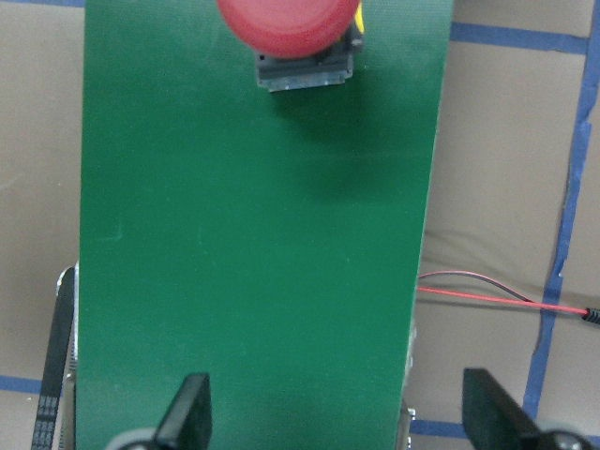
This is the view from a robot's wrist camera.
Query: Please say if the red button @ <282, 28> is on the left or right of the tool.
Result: Left!
